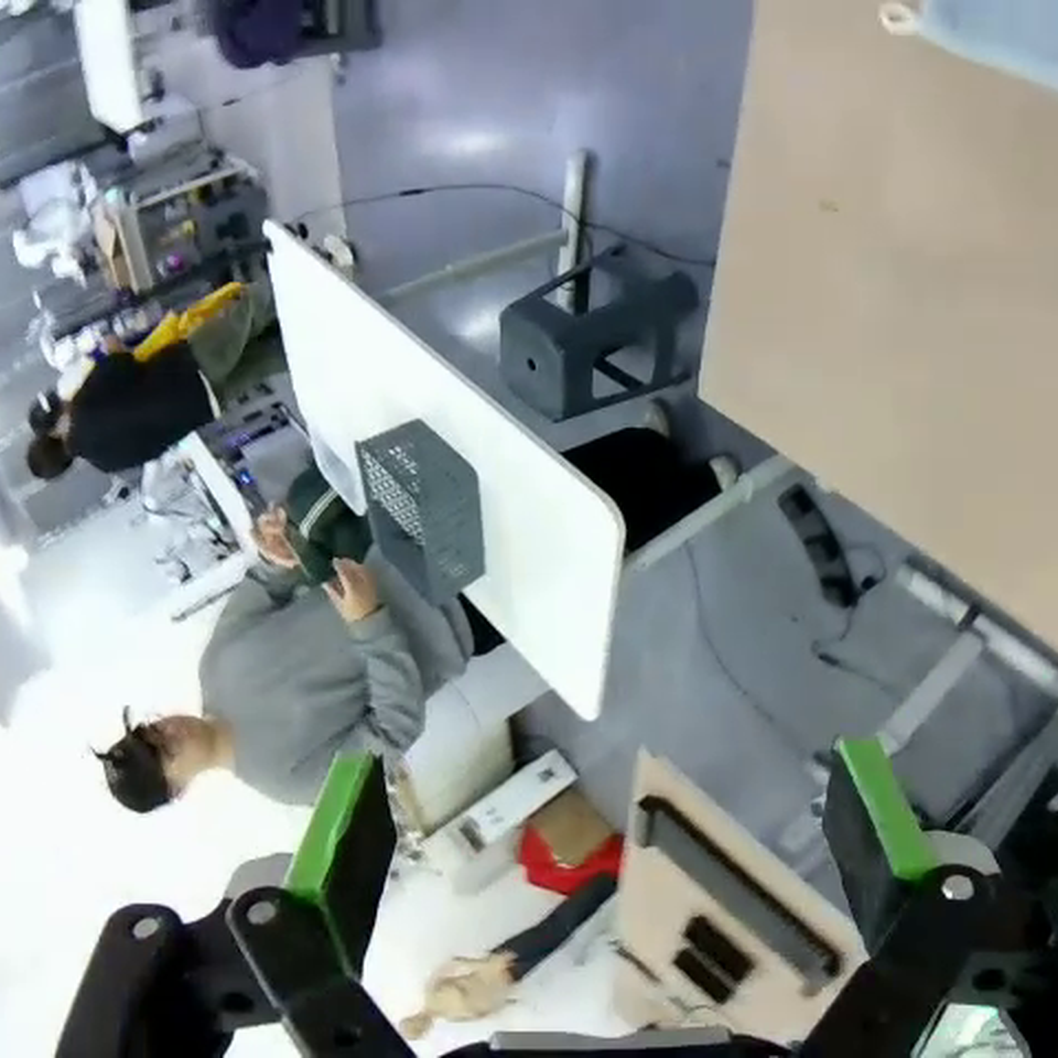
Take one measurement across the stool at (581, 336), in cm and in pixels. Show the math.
Real span ≈ 53.5 cm
Edge pixels: (500, 363), (697, 298)
Apparent span = sqrt((697 - 500)^2 + (363 - 298)^2) = 207 px
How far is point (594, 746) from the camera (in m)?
4.091
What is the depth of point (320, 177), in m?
3.343
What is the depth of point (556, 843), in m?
4.122
